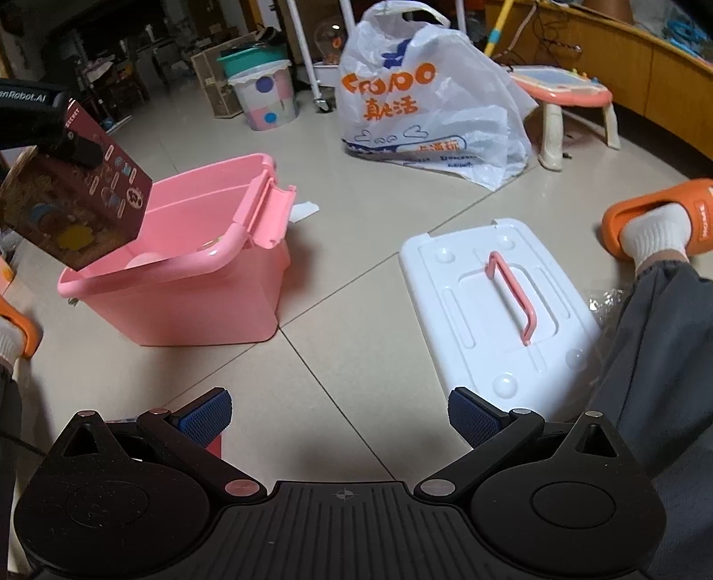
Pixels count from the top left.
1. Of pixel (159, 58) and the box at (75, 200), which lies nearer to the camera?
box at (75, 200)
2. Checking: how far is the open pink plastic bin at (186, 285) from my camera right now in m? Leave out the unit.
0.293
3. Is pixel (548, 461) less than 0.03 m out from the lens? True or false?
False
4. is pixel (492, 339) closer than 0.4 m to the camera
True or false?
True
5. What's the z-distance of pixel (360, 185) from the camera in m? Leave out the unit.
0.564
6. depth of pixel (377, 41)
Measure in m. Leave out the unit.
0.450
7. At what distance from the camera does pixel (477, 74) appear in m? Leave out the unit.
0.412
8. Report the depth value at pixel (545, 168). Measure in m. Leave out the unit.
0.518
